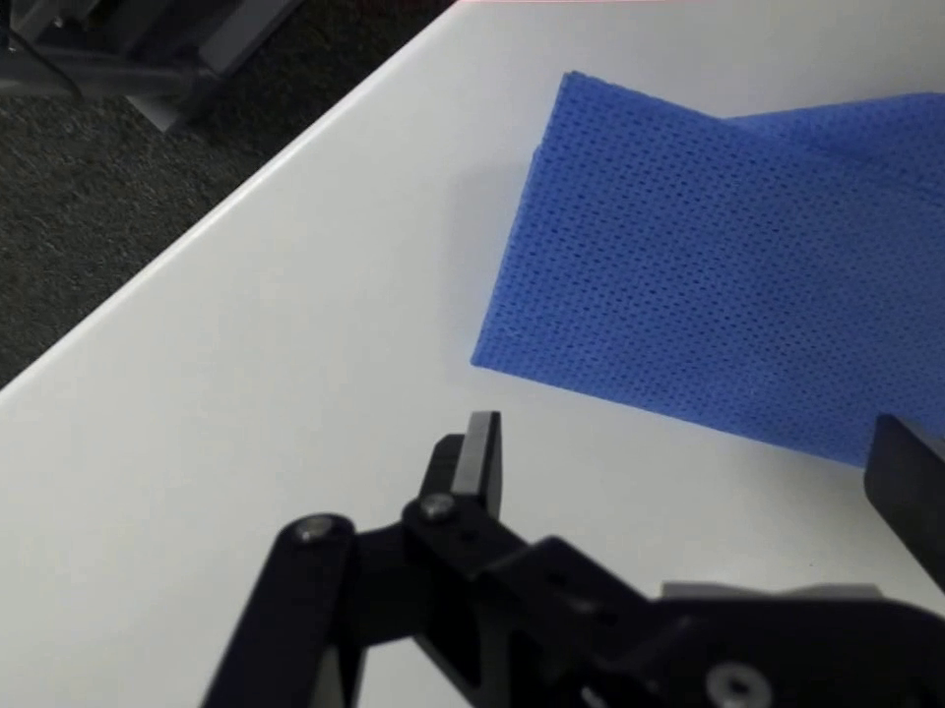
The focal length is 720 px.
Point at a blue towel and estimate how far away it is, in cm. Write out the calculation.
Position in the image: (747, 266)
Endpoints: (753, 438), (842, 103)
Size in the image = sqrt((842 - 753)^2 + (438 - 103)^2) = 347 px
Physical size ≈ 12.5 cm
Distance from the camera = focal length * physical size / size in the image = 720 * 12.5 / 347 = 25.9 cm
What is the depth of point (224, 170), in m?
1.059
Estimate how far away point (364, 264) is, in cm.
25.3
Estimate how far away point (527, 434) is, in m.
0.285
